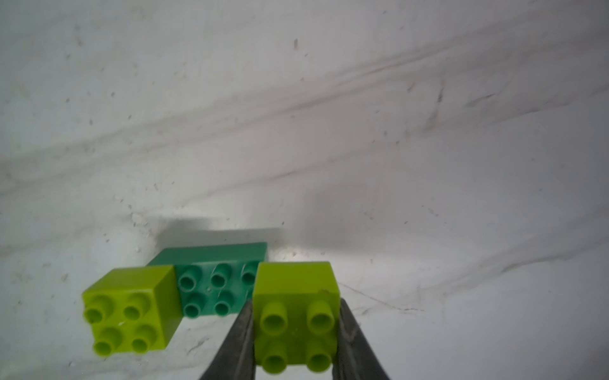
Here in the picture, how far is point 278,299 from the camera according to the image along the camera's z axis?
3.00 inches

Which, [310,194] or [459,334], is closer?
[310,194]

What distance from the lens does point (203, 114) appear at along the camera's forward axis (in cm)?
11.4

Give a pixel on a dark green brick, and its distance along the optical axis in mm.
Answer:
(215, 282), 111 mm

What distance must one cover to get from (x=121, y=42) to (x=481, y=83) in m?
0.190

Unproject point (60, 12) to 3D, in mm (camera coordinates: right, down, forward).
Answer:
(-114, -79, 102)

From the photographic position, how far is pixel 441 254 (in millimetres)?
138

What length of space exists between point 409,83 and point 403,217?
0.072m

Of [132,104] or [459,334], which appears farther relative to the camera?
[459,334]

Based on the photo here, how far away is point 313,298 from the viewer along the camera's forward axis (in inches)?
3.01

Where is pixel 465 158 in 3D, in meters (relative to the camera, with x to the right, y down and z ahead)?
(0.099, -0.017, 0.126)

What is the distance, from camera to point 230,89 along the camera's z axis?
112 mm

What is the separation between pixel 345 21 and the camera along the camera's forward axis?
4.29 inches

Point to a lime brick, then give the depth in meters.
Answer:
(131, 309), 0.095 meters

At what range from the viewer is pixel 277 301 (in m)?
0.076

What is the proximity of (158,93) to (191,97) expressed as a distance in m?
0.017

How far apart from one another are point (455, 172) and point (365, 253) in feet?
0.231

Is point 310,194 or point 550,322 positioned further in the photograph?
point 550,322

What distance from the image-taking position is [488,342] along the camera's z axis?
154 mm
